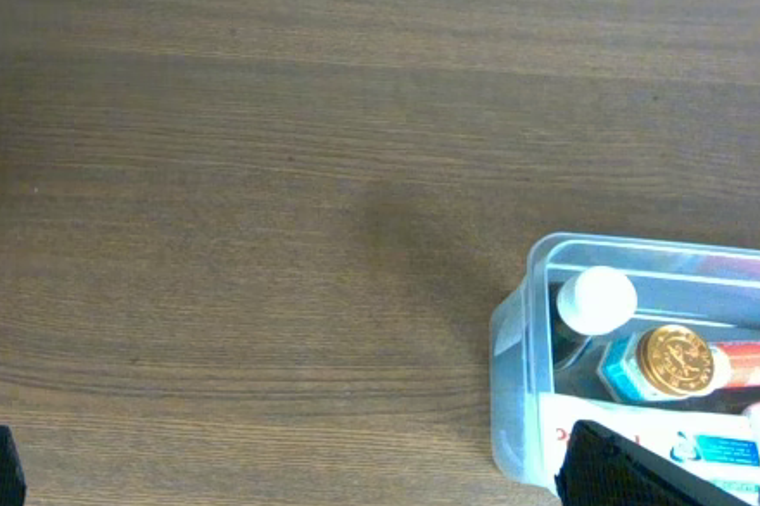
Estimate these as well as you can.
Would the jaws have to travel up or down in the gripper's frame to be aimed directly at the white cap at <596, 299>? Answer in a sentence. In the gripper's own frame, the vertical direction toward the white cap at <596, 299> is down.
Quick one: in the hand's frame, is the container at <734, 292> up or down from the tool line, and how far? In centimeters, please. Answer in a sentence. The TCP, moving up or down in the gripper's own frame to center on the container at <734, 292>, needs to go 9.1 cm down.
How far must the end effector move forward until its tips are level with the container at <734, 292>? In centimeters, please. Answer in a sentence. Ignoring sideways offset, the container at <734, 292> is ahead of the fingertips along the approach axis by 21.5 cm.
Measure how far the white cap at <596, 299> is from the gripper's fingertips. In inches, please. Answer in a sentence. The gap between the jaw tips and the white cap at <596, 299> is about 8.7 in.
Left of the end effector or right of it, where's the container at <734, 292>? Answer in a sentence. The lateral correction needed for the container at <734, 292> is to the right.
